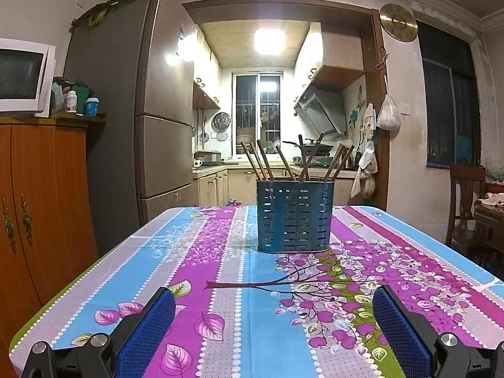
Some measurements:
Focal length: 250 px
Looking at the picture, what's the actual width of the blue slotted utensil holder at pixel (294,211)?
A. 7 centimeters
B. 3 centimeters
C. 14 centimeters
C
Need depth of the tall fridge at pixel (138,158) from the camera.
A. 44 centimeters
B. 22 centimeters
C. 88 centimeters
C
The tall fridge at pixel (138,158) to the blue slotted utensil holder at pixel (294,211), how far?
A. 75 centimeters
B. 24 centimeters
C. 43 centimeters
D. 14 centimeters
A
